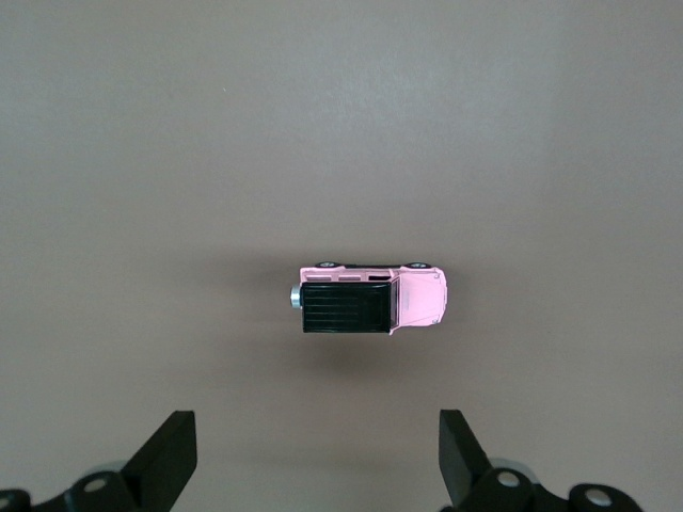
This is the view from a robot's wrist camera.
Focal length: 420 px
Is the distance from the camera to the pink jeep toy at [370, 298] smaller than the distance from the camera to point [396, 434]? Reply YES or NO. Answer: YES
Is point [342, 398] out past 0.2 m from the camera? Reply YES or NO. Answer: YES
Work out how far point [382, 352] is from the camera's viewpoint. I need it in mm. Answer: 384 mm
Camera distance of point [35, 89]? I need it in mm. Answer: 344 mm
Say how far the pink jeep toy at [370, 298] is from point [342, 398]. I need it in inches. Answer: 4.8 in
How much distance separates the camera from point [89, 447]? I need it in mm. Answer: 413 mm
